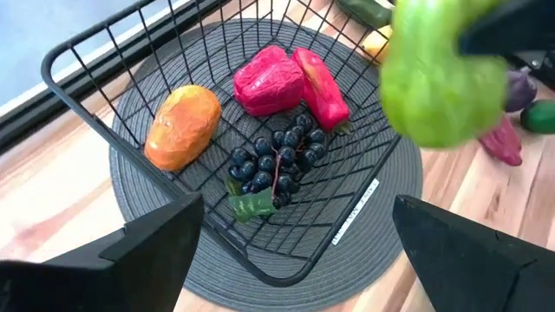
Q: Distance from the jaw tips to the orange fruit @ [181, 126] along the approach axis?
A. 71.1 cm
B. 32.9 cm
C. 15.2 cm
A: C. 15.2 cm
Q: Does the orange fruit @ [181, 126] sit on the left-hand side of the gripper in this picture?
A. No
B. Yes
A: B. Yes
